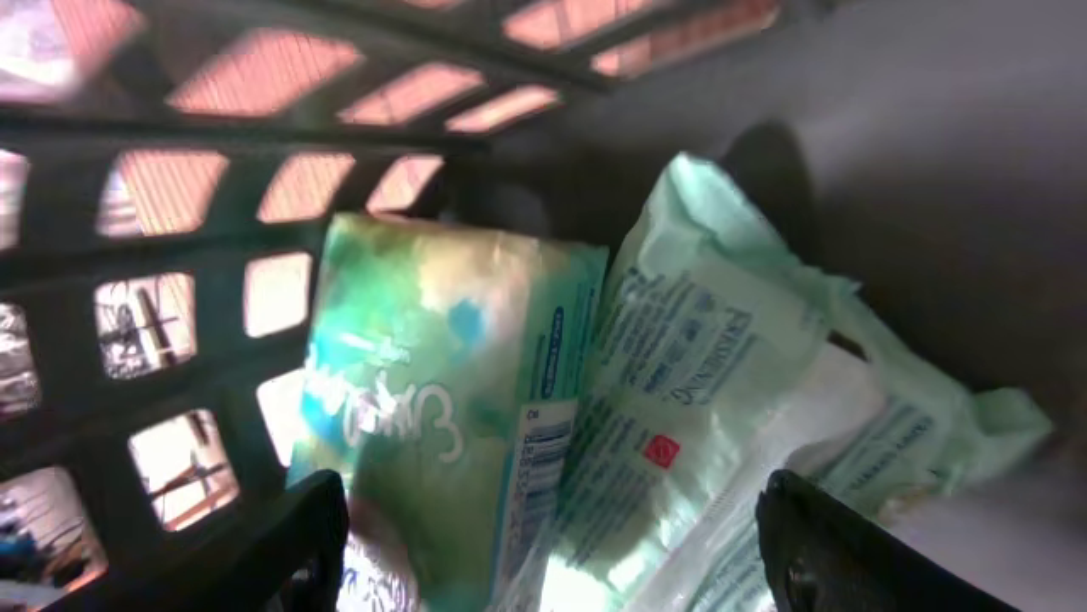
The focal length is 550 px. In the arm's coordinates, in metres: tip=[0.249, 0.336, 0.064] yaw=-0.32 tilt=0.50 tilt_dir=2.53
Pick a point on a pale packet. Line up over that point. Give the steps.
Pale packet: pixel (714, 374)
Going straight down, the gripper lands at: (543, 502)
Error right in the image ≈ 0.024 m
Error up in the image ≈ 0.024 m
Image right, in the arm's axes = (cos(yaw), sin(yaw)) = (cos(-0.32), sin(-0.32)) = (0.949, -0.315)
Image up, in the arm's axes = (-sin(yaw), cos(yaw)) = (0.315, 0.949)
Move = error right * image right + error up * image up = 0.024 * (0.949, -0.315) + 0.024 * (0.315, 0.949) = (0.030, 0.015) m
Goal = tip + move = (0.249, 0.336) + (0.030, 0.015) = (0.279, 0.351) m
Distance to move = sqrt(0.030^2 + 0.015^2) = 0.034 m
Lined up already (within 0.02 m)? 0.034 >= 0.02, so no
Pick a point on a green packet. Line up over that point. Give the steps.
Green packet: pixel (433, 408)
Going straight down, the gripper lands at: (543, 502)
Error right in the image ≈ -0.014 m
Error up in the image ≈ 0.020 m
Image right, in the arm's axes = (cos(yaw), sin(yaw)) = (cos(-0.32), sin(-0.32)) = (0.949, -0.315)
Image up, in the arm's axes = (-sin(yaw), cos(yaw)) = (0.315, 0.949)
Move = error right * image right + error up * image up = -0.014 * (0.949, -0.315) + 0.020 * (0.315, 0.949) = (-0.007, 0.023) m
Goal = tip + move = (0.249, 0.336) + (-0.007, 0.023) = (0.242, 0.359) m
Distance to move = sqrt((-0.007)^2 + 0.023^2) = 0.024 m
Lined up already (within 0.02 m)? 0.024 >= 0.02, so no
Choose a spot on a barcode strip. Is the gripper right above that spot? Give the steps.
Barcode strip: pixel (540, 468)
Going straight down, the gripper lands at: (543, 502)
Error right in the image ≈ 0.001 m
Error up in the image ≈ 0.009 m
Image right, in the arm's axes = (cos(yaw), sin(yaw)) = (cos(-0.32), sin(-0.32)) = (0.949, -0.315)
Image up, in the arm's axes = (-sin(yaw), cos(yaw)) = (0.315, 0.949)
Move = error right * image right + error up * image up = 0.001 * (0.949, -0.315) + 0.009 * (0.315, 0.949) = (0.004, 0.008) m
Goal = tip + move = (0.249, 0.336) + (0.004, 0.008) = (0.253, 0.344) m
Distance to move = sqrt(0.004^2 + 0.008^2) = 0.009 m
Lined up (within 0.02 m)? 0.009 < 0.02, so yes
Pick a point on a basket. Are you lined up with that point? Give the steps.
Basket: pixel (189, 223)
Going straight down, the gripper lands at: (543, 502)
Error right in the image ≈ -0.052 m
Error up in the image ≈ 0.047 m
Image right, in the arm's axes = (cos(yaw), sin(yaw)) = (cos(-0.32), sin(-0.32)) = (0.949, -0.315)
Image up, in the arm's axes = (-sin(yaw), cos(yaw)) = (0.315, 0.949)
Move = error right * image right + error up * image up = -0.052 * (0.949, -0.315) + 0.047 * (0.315, 0.949) = (-0.035, 0.061) m
Goal = tip + move = (0.249, 0.336) + (-0.035, 0.061) = (0.214, 0.397) m
Distance to move = sqrt((-0.035)^2 + 0.061^2) = 0.070 m
Lined up (within 0.02 m)? 0.070 >= 0.02, so no
